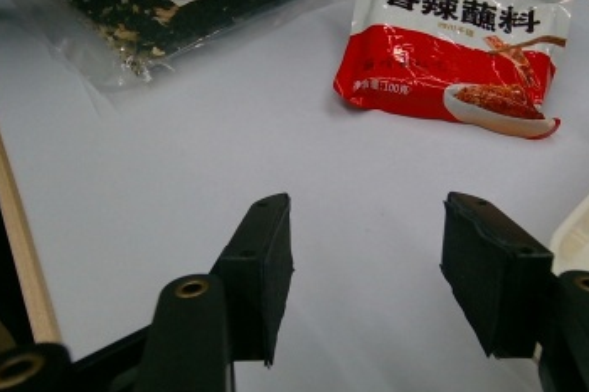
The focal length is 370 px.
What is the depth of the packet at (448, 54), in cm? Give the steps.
Physical span ≈ 14.6 cm
Edge pixels: (348, 42), (556, 67)
Span in pixels = √((556 − 348)² + (67 − 42)²) = 209 px
Depth = focal length × physical span ÷ span in pixels = 370 × 14.6 ÷ 209 = 25.8 cm
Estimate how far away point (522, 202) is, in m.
0.207
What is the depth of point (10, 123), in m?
0.229
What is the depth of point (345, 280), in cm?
17.4
